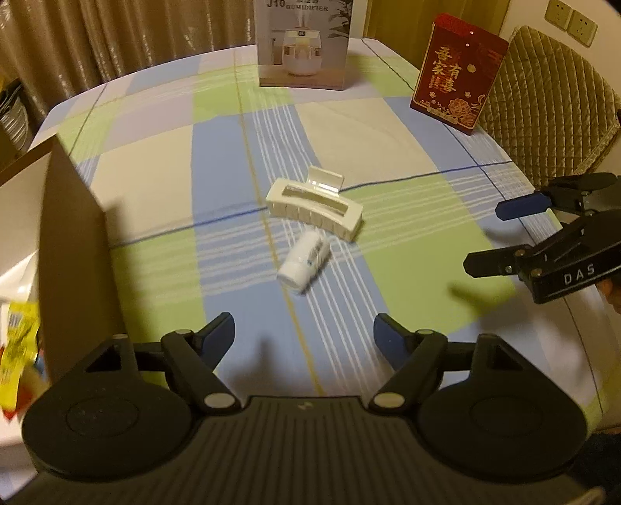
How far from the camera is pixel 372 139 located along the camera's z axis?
1.142 feet

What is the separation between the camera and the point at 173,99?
392 mm

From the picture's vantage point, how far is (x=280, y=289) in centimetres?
23.8

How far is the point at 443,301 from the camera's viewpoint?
236mm

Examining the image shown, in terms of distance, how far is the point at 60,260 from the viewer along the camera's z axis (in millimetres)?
135

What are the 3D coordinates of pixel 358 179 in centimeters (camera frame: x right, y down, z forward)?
(5.9, -7.5, 30.8)

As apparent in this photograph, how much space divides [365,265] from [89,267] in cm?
23.6

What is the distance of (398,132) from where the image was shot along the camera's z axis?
36.2 cm

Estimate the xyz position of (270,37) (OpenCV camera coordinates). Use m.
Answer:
(-0.050, -0.302, 0.335)

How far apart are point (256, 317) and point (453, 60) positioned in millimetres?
403

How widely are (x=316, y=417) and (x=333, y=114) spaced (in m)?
0.390

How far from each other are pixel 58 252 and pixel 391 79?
54.8 centimetres

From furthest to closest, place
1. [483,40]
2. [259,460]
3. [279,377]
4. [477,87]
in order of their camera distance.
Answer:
[477,87]
[483,40]
[279,377]
[259,460]

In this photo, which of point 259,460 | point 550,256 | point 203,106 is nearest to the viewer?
point 259,460

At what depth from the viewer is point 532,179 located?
2.095 ft

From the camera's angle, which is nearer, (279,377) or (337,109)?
(279,377)

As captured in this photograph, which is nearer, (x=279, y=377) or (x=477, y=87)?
(x=279, y=377)

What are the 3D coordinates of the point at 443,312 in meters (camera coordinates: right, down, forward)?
(0.122, 0.057, 0.231)

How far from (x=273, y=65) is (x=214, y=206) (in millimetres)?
258

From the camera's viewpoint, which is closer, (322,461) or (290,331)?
(322,461)

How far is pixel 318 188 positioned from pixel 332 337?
0.133m

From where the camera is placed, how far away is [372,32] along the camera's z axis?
563mm

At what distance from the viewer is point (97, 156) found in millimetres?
321
